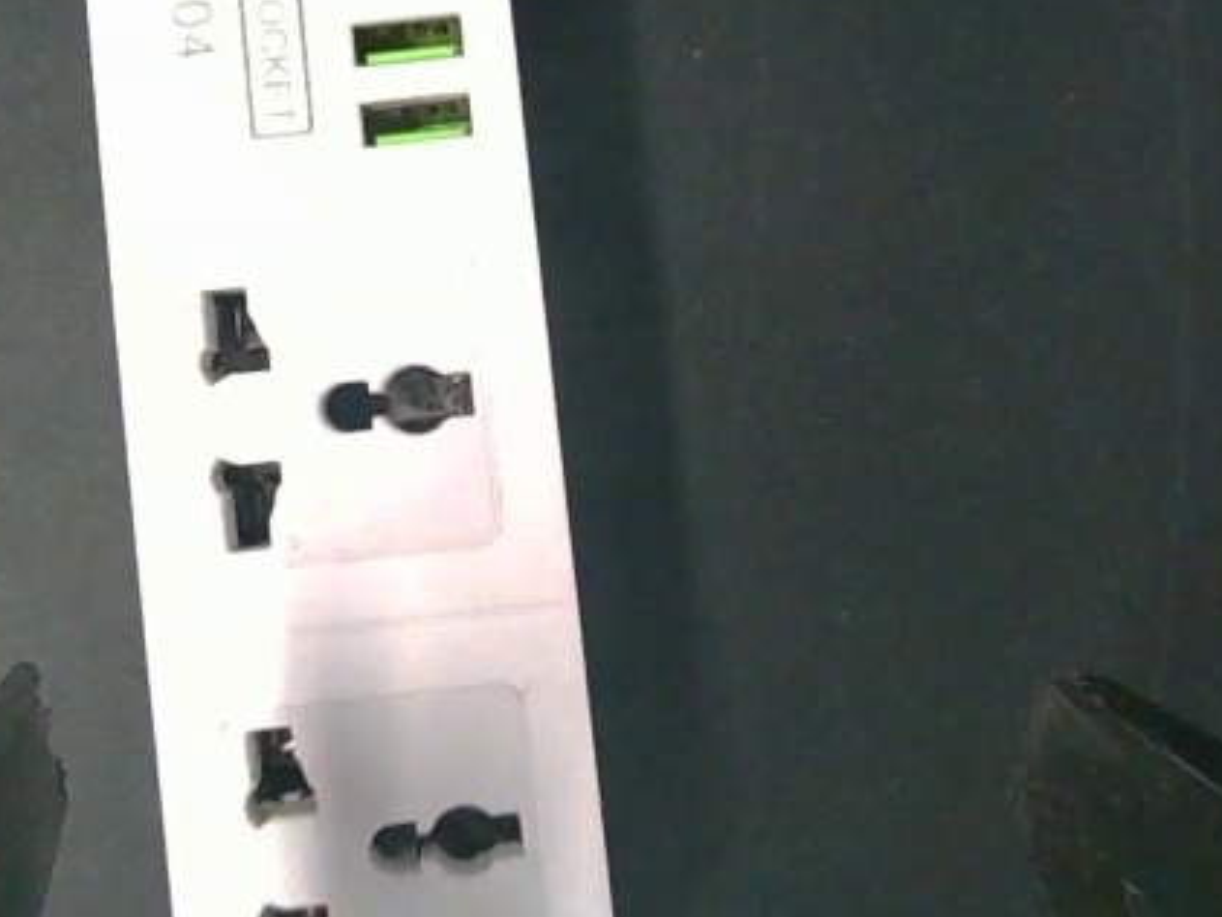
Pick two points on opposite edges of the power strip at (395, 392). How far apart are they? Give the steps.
Actual size ≈ 4.8 cm
Opposite edges: (126, 422), (550, 376)
Size in pixels = √((550 − 126)² + (422 − 376)²) = 426 px
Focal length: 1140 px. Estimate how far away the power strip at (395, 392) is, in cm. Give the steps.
Distance = focal length × actual size ÷ size in pixels = 1140 × 4.8 ÷ 426 = 12.8 cm
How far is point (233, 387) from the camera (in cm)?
12.8
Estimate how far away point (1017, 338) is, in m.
0.160
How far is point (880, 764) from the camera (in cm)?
15.7
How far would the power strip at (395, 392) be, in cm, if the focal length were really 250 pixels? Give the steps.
Distance = focal length × actual size ÷ size in pixels = 250 × 4.8 ÷ 426 = 2.8 cm
